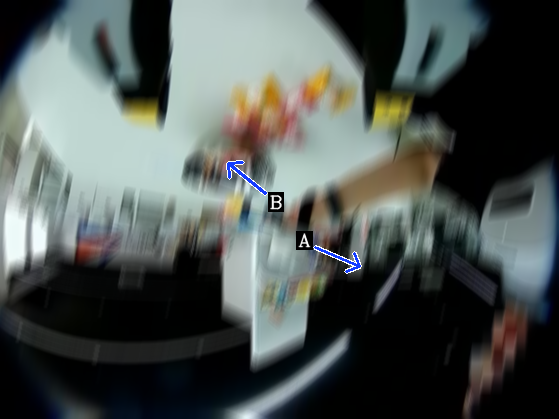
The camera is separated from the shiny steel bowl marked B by 41.0 cm.
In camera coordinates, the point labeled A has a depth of 707.6 cm.
